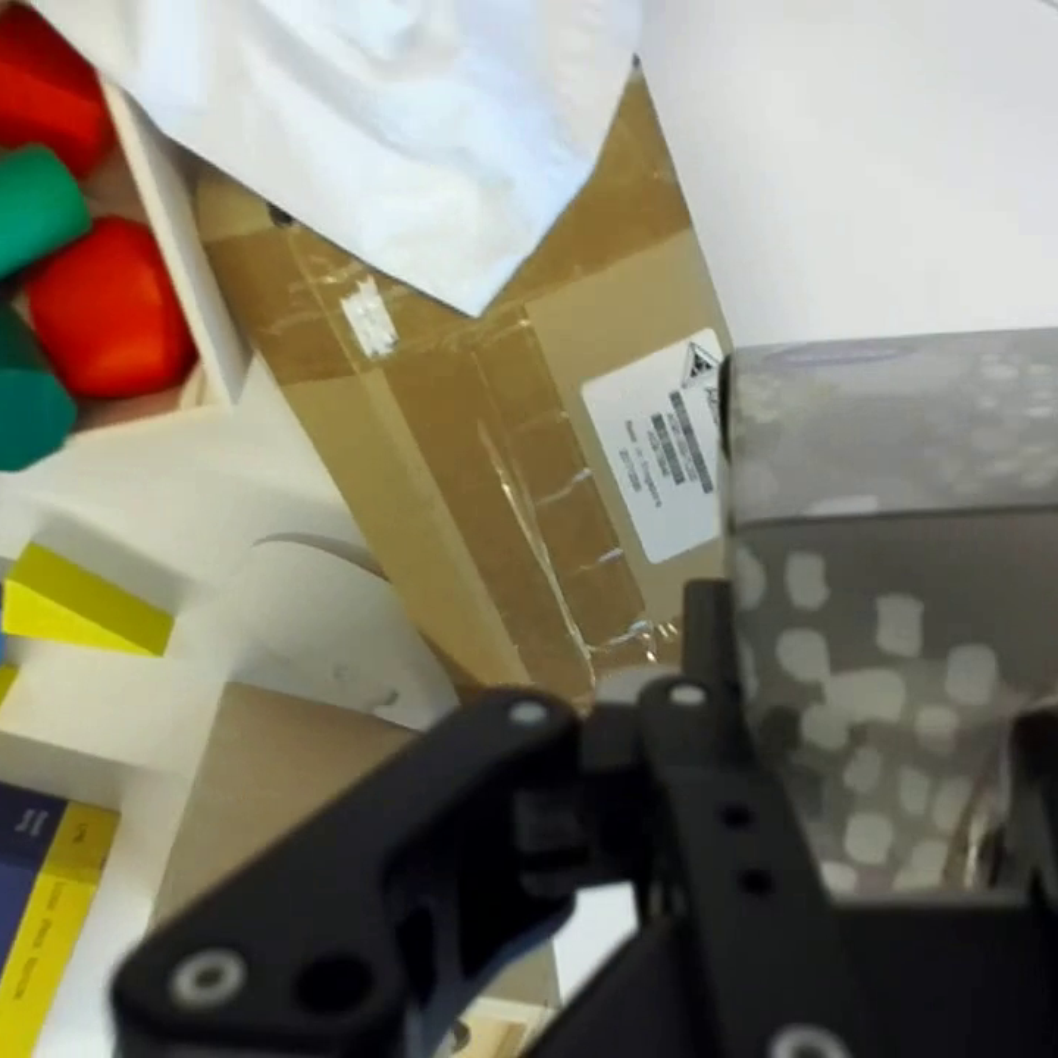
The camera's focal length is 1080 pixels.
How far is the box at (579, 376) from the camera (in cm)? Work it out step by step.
Actual span ≈ 14.6 cm
Edge pixels: (324, 460), (723, 330)
Apparent span = √((723 − 324)² + (460 − 330)²) = 420 px
Depth = focal length × actual span / apparent span = 1080 × 14.6 / 420 = 37.5 cm
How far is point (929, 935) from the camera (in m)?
0.09
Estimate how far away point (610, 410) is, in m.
0.37
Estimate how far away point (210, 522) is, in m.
0.41
